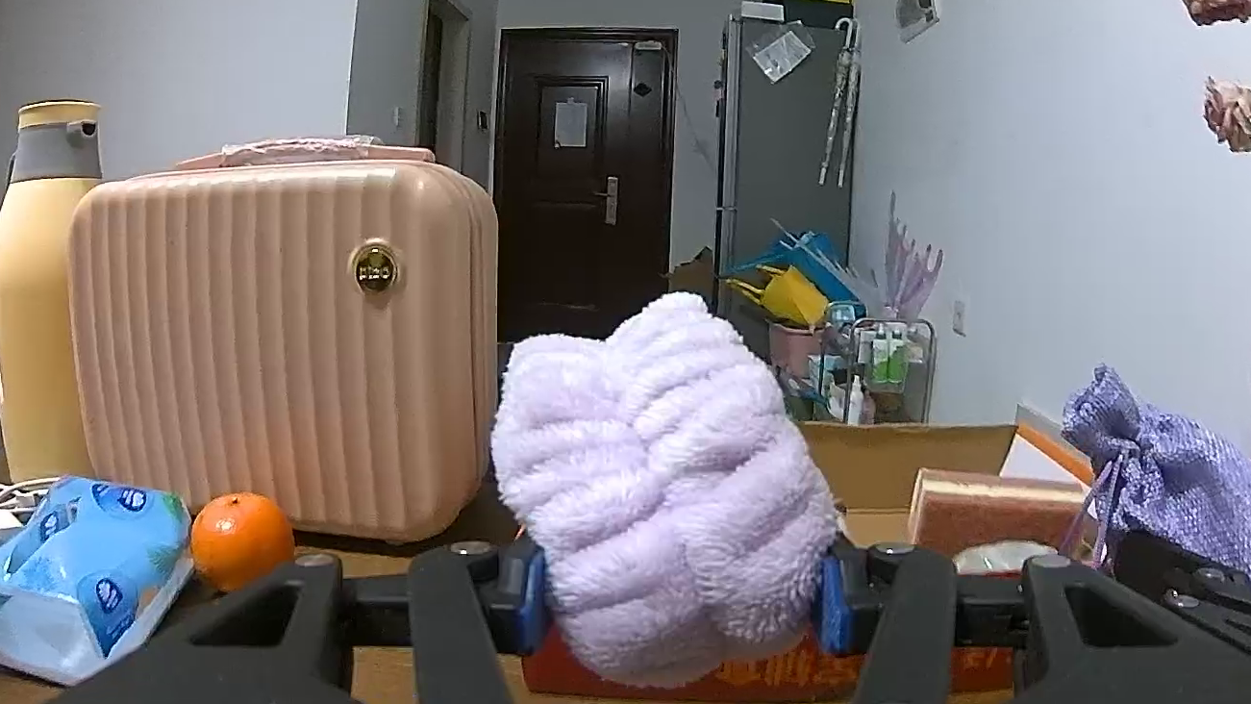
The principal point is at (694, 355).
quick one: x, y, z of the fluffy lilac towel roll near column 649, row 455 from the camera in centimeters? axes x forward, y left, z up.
(12.3, 0.6, -2.0)
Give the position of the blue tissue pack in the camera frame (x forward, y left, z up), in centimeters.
(26.1, 27.0, -10.9)
